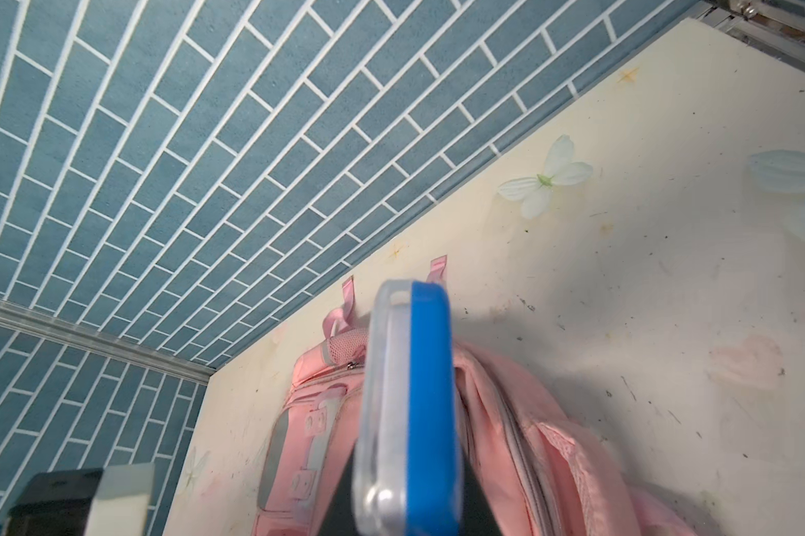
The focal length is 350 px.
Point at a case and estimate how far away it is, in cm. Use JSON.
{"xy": [408, 398], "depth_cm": 6.8}
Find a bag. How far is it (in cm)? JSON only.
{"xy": [531, 433], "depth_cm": 22.6}
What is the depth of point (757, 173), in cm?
28.0
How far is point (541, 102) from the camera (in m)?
0.490
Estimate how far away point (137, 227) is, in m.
0.593
